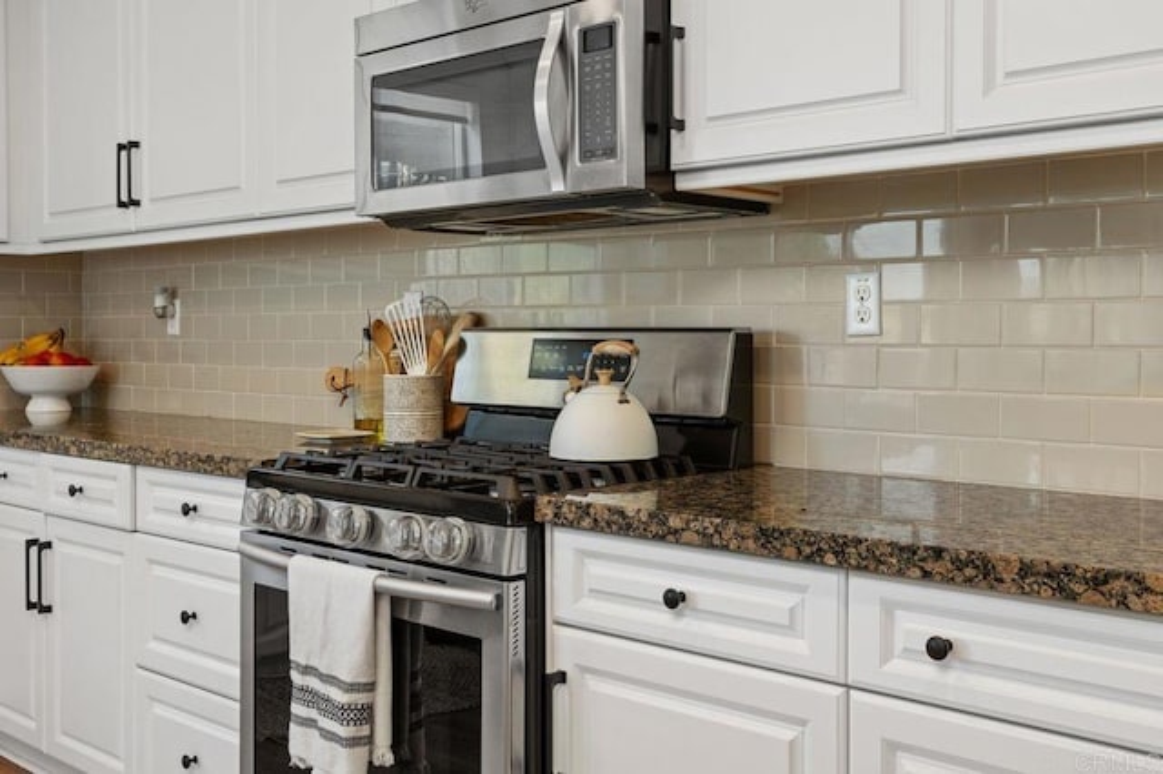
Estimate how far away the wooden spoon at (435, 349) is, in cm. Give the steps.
Edge pixels: (437, 329), (433, 374)
Actual span across the view ≈ 10.2 cm
Apparent span = sqrt((437 - 433)^2 + (374 - 329)^2) = 45 px
Focal length ≈ 1230 px
Depth = focal length * actual span / apparent span = 1230 * 10.2 / 45 = 278.8 cm
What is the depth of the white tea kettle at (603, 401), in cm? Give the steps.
Edge pixels: (605, 340), (605, 462)
Actual span across the view ≈ 21.4 cm
Apparent span = 462 - 340 = 122 px
Depth = focal length * actual span / apparent span = 1230 * 21.4 / 122 = 215.8 cm
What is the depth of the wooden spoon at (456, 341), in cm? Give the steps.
Edge pixels: (474, 312), (435, 373)
Actual span across the view ≈ 16.6 cm
Apparent span = sqrt((474 - 435)^2 + (373 - 312)^2) = 72 px
Depth = focal length * actual span / apparent span = 1230 * 16.6 / 72 = 283.6 cm
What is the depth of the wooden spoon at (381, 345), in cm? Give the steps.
Edge pixels: (372, 319), (396, 371)
Actual span across the view ≈ 13.7 cm
Apparent span = sqrt((396 - 372)^2 + (371 - 319)^2) = 57 px
Depth = focal length * actual span / apparent span = 1230 * 13.7 / 57 = 295.6 cm
